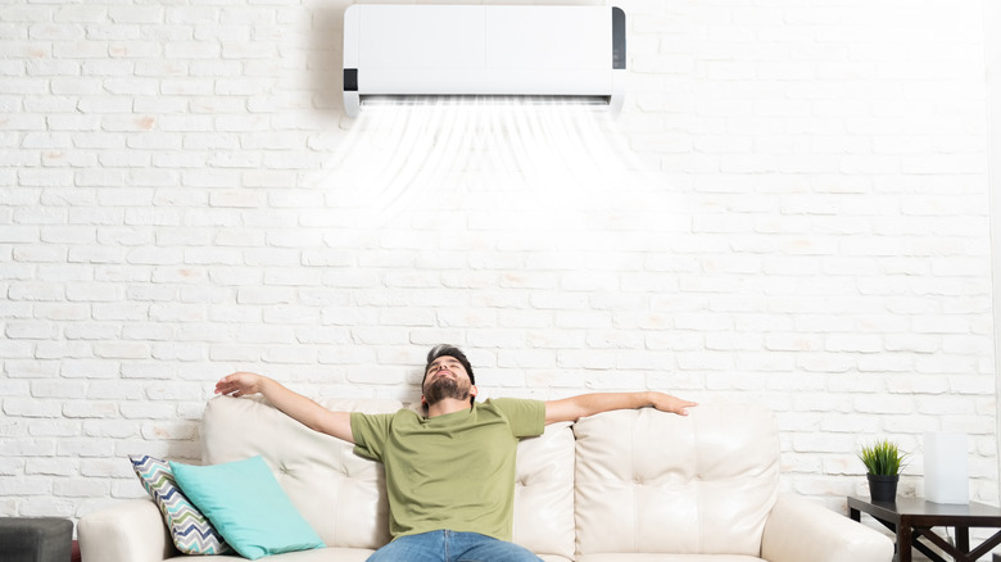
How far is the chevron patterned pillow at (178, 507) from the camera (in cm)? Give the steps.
Edge pixels: (137, 455), (208, 555)
Actual size ≈ 36.0 cm
Size in the image = √((208 − 137)² + (555 − 455)²) = 123 px
Focal length ≈ 820 px
Depth = focal length × actual size ÷ size in the image = 820 × 36.0 ÷ 123 = 240.0 cm
